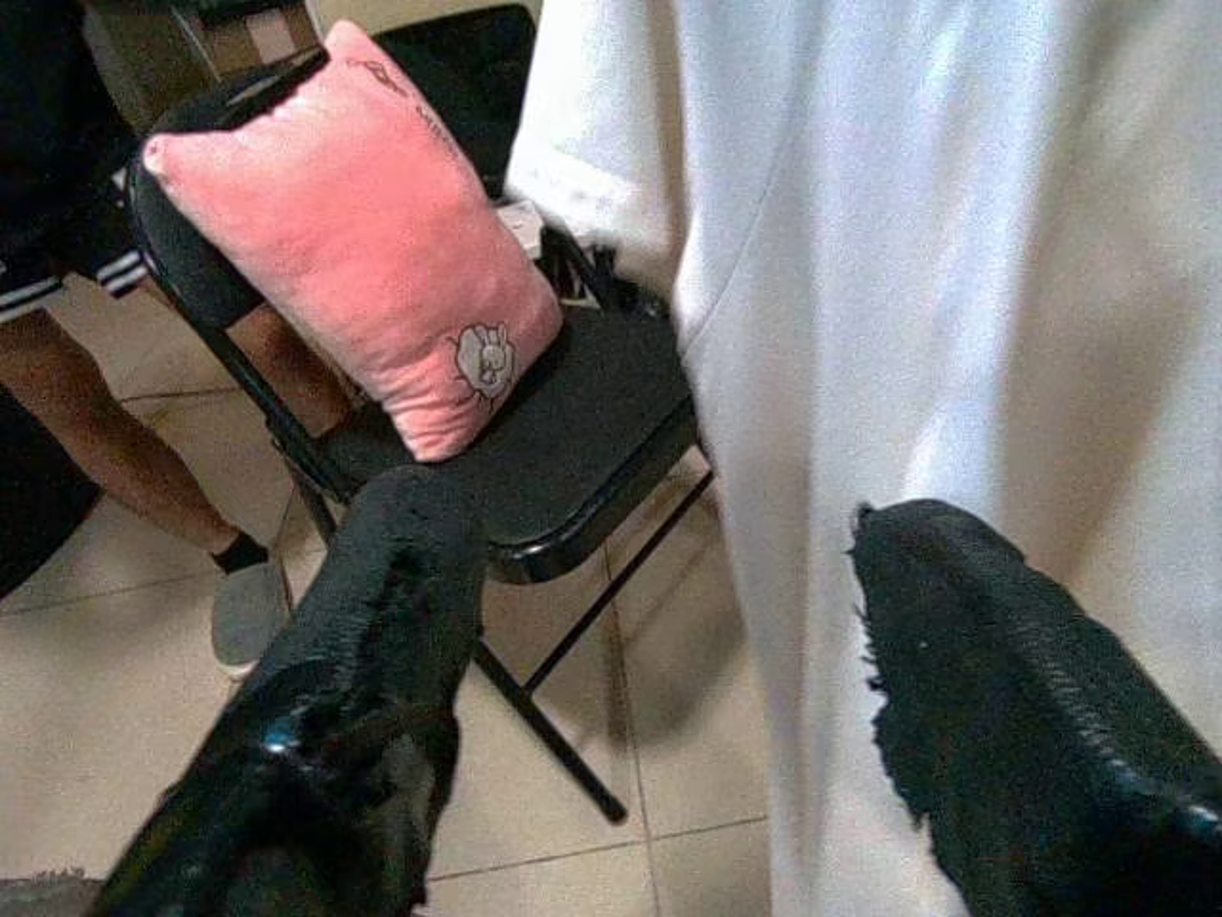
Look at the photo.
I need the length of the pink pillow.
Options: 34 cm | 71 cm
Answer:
34 cm
